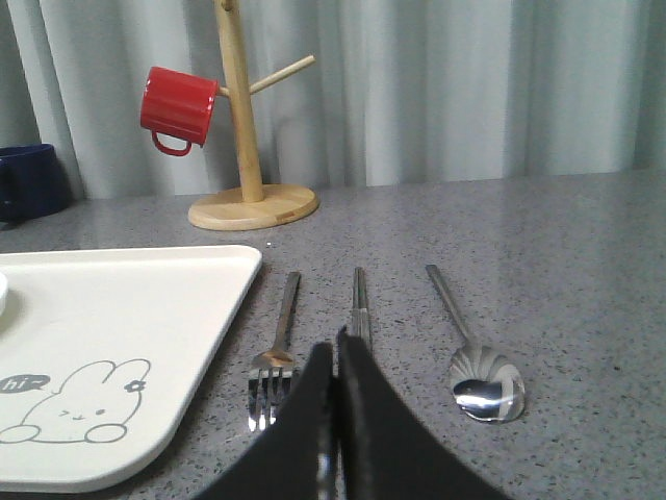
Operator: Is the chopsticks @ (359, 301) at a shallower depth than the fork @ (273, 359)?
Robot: No
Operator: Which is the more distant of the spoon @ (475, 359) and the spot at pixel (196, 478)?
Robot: spoon @ (475, 359)
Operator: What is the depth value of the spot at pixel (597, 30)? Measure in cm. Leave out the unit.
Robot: 59.7
